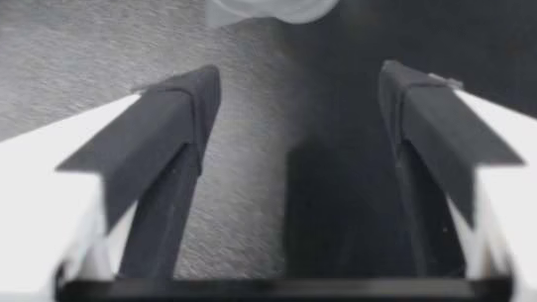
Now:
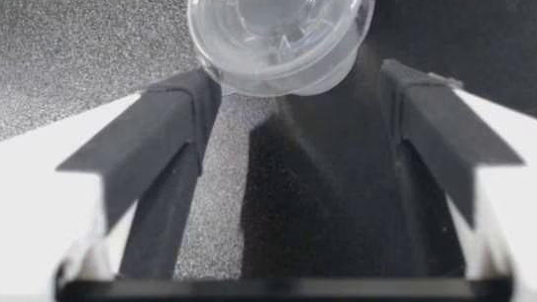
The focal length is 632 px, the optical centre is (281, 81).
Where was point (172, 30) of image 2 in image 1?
out of view
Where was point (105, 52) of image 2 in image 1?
out of view
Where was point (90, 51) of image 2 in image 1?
out of view
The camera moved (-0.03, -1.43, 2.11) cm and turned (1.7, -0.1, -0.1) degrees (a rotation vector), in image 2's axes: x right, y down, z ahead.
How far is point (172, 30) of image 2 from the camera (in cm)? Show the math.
Same point in image 1: out of view, so can't triangulate
Estimated depth ≈ 17.0 cm
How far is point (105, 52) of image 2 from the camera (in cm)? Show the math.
Same point in image 1: out of view, so can't triangulate
Estimated depth ≈ 17.5 cm
